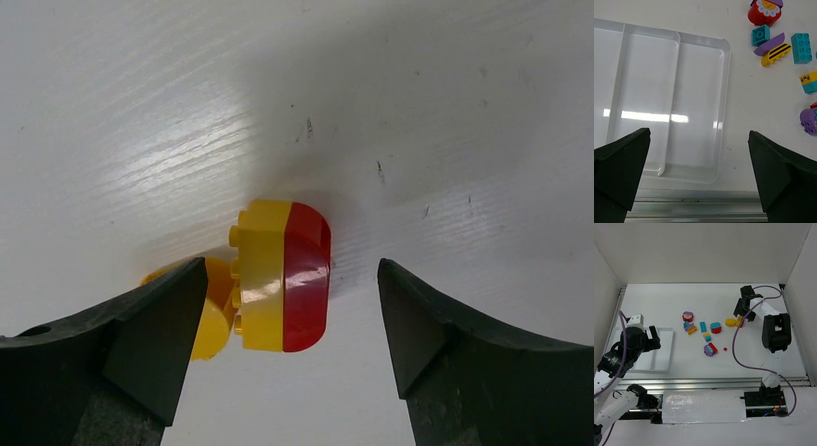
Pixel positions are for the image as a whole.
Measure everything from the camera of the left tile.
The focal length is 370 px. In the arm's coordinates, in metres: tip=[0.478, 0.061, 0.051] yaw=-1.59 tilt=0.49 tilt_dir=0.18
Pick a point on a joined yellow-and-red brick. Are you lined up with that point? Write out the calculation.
Joined yellow-and-red brick: at (281, 277)
Spot straight below the gripper: (290, 267)
Error right in the picture ≈ -0.004 m
Error up in the picture ≈ -0.005 m
Picture right, in the arm's axes = (cos(yaw), sin(yaw)) = (cos(-1.59), sin(-1.59)) = (-0.019, -1.000)
Picture up, in the arm's axes = (-sin(yaw), cos(yaw)) = (1.000, -0.019)
Move = error right * picture right + error up * picture up = -0.004 * (-0.019, -1.000) + (-0.005) * (1.000, -0.019) = (-0.005, 0.004) m
Target = tip + move = (0.478, 0.061) + (-0.005, 0.004) = (0.473, 0.065) m
Length of the move = sqrt((-0.005)^2 + 0.004^2) = 0.006 m
Lined up (within 0.02 m)? 0.006 < 0.02, so yes
